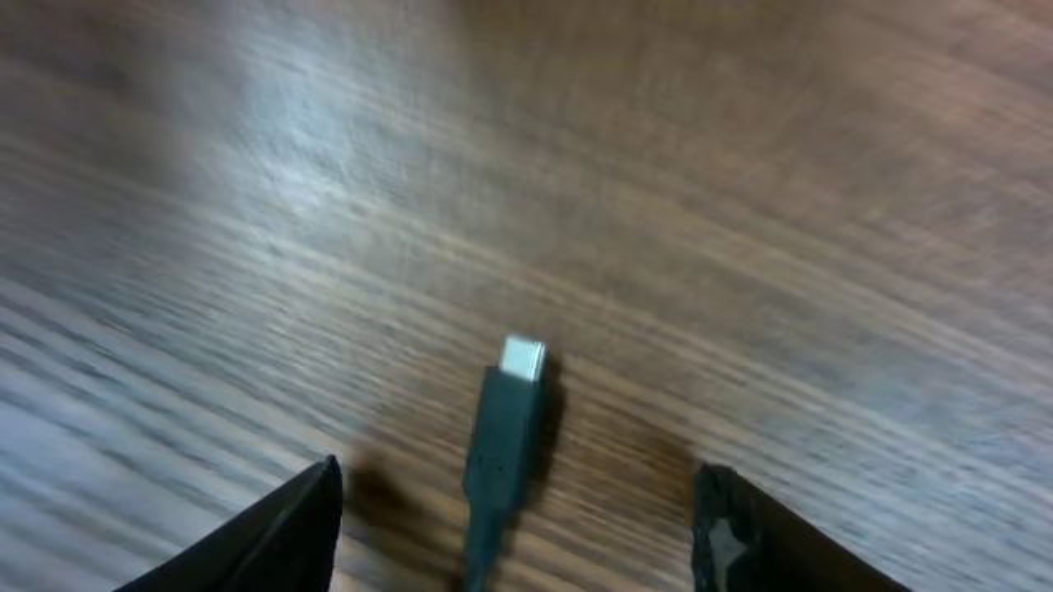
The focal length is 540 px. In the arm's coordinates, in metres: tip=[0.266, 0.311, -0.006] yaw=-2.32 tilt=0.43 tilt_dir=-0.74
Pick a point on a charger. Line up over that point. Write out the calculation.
Charger: at (499, 443)
Spot straight below the gripper: (520, 490)
Gap right in the picture ≈ -0.003 m
Gap up in the picture ≈ 0.009 m
Picture right, in the arm's axes = (cos(yaw), sin(yaw)) = (cos(-2.32), sin(-2.32)) = (-0.681, -0.732)
Picture up, in the arm's axes = (-sin(yaw), cos(yaw)) = (0.732, -0.681)
Move = gap right · picture right + gap up · picture up = -0.003 · (-0.681, -0.732) + 0.009 · (0.732, -0.681) = (0.009, -0.004) m
Target = tip + move = (0.266, 0.311) + (0.009, -0.004) = (0.275, 0.307) m
Length of the move = √(0.009² + (-0.004)²) = 0.010 m
Lined up already (within 0.02 m)? 0.010 < 0.02, so yes
